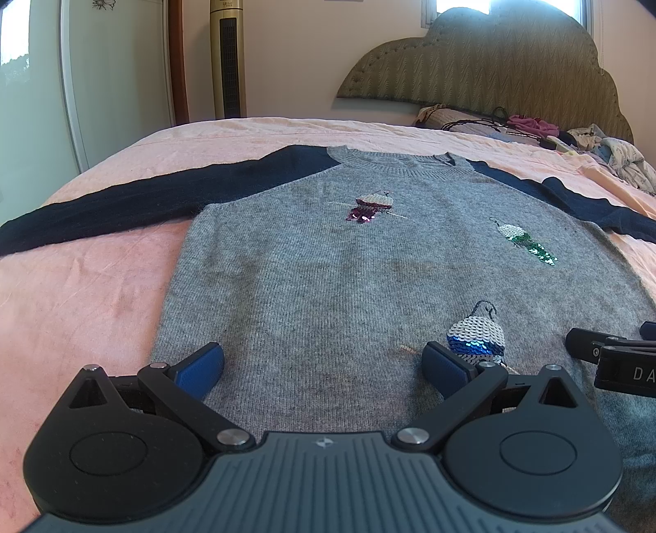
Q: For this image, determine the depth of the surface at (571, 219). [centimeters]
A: 26.9 cm
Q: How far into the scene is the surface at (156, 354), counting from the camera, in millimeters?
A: 130 mm
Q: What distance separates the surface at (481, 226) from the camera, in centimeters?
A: 24.7 cm
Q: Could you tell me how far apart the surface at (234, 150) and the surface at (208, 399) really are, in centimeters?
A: 37.9 cm
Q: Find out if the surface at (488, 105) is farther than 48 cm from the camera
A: Yes
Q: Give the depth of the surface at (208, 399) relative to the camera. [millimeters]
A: 118 mm
